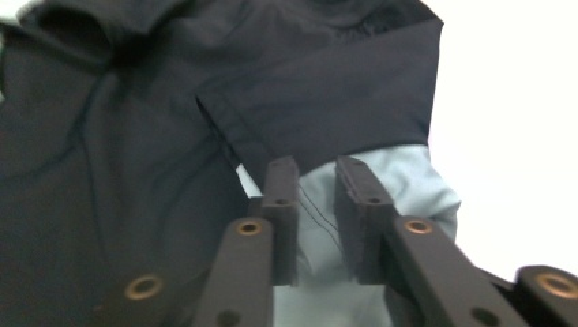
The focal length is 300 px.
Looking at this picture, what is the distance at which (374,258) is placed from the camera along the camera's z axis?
72mm

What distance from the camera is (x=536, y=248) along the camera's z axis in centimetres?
13.3

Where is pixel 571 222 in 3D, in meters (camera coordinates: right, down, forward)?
(0.134, 0.028, 0.139)

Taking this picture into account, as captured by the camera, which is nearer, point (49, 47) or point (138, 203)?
point (138, 203)

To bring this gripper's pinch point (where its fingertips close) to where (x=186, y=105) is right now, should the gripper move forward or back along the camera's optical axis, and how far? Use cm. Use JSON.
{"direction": "forward", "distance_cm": 6.1}

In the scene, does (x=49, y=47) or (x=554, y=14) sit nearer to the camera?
(x=49, y=47)

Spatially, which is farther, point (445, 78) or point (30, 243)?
point (445, 78)

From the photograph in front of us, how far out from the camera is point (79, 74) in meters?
0.172

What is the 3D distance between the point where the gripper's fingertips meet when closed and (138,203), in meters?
0.082

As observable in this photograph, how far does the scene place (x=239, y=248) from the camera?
0.202 ft

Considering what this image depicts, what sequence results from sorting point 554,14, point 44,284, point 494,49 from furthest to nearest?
point 554,14 > point 494,49 > point 44,284

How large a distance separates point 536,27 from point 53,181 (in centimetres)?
32.6

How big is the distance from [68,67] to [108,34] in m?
0.036

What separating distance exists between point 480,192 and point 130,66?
21.1 cm

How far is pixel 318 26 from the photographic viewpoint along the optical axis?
0.203m

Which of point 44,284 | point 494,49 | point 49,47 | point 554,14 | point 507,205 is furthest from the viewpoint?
point 554,14

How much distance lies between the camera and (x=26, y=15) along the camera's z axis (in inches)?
6.42

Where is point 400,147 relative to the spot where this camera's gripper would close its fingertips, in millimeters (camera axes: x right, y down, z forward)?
(37, -13, 9)

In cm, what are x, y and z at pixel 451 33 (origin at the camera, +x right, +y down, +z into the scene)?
(12.0, -9.6, 21.6)

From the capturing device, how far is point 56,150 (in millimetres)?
155

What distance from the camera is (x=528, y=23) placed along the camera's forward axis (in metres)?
0.220

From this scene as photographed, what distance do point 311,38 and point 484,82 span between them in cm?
11.5

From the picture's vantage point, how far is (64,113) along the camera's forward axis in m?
0.165

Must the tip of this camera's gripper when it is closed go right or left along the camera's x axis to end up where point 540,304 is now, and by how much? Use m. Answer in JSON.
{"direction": "right", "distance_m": 0.033}

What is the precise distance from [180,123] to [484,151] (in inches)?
6.65

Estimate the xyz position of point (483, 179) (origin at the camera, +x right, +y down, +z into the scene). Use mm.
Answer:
(101, 8, 153)

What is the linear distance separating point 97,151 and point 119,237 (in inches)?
1.92
